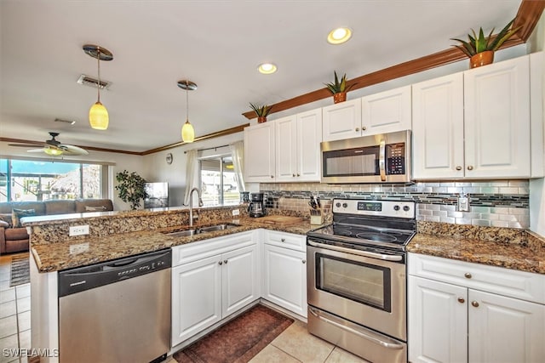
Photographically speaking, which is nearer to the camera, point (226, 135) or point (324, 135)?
point (324, 135)

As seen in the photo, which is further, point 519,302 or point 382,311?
point 382,311

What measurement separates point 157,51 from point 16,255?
5439 mm

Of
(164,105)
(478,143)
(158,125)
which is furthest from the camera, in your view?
(158,125)

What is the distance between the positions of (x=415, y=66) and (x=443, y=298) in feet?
6.20

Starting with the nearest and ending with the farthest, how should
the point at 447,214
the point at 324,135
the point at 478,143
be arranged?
the point at 478,143 → the point at 447,214 → the point at 324,135

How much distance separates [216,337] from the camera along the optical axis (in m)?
2.00

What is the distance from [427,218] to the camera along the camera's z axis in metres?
2.00

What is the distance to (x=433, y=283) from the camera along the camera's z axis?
1498 millimetres

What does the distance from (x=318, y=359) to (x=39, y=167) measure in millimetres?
7695

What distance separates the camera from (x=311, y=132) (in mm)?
2438

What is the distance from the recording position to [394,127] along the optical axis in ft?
6.29

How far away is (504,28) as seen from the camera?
152 cm

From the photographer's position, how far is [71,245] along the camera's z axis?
1615mm

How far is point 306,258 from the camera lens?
2.07 meters

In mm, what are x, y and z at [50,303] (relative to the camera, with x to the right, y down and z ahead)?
(-1184, 654, 1217)

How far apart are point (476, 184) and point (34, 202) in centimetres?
802

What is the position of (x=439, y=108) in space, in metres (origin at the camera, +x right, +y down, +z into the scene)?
(1.26, -0.55, 1.72)

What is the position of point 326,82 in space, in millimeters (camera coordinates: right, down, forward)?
(575, -1060, 2426)

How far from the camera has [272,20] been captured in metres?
1.52

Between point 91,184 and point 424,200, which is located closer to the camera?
point 424,200

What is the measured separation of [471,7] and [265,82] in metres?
1.67

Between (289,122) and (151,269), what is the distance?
196cm
